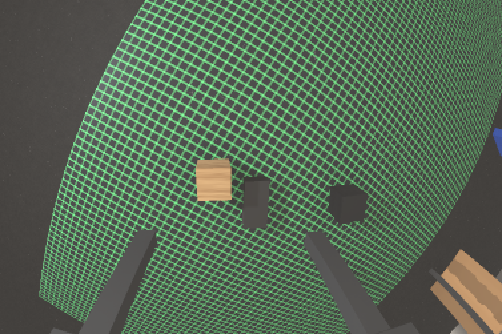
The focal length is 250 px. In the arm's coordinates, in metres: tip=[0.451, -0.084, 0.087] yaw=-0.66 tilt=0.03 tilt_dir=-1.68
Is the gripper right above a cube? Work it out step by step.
Cube: at (213, 180)
Spot straight below the gripper: (226, 193)
Gap right in the image ≈ -0.013 m
Gap up in the image ≈ 0.014 m
Image right, in the arm's axes = (cos(yaw), sin(yaw)) = (cos(-0.66), sin(-0.66)) = (0.790, -0.613)
Image up, in the arm's axes = (-sin(yaw), cos(yaw)) = (0.613, 0.790)
Move = gap right × image right + gap up × image up = -0.013 × (0.790, -0.613) + 0.014 × (0.613, 0.790) = (-0.002, 0.019) m
Goal = tip + move = (0.451, -0.084) + (-0.002, 0.019) = (0.449, -0.065) m
Distance to move = √((-0.002)² + 0.019²) = 0.019 m
Lined up (within 0.02 m)? 0.019 < 0.02, so yes
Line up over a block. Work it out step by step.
Block: at (254, 202)
Spot straight below the gripper: (226, 193)
Gap right in the image ≈ 0.033 m
Gap up in the image ≈ -0.018 m
Image right, in the arm's axes = (cos(yaw), sin(yaw)) = (cos(-0.66), sin(-0.66)) = (0.790, -0.613)
Image up, in the arm's axes = (-sin(yaw), cos(yaw)) = (0.613, 0.790)
Move = gap right × image right + gap up × image up = 0.033 × (0.790, -0.613) + (-0.018) × (0.613, 0.790) = (0.015, -0.034) m
Goal = tip + move = (0.451, -0.084) + (0.015, -0.034) = (0.466, -0.118) m
Distance to move = √(0.015² + (-0.034)²) = 0.037 m
Already lined up (within 0.02 m)? 0.037 ≥ 0.02, so no
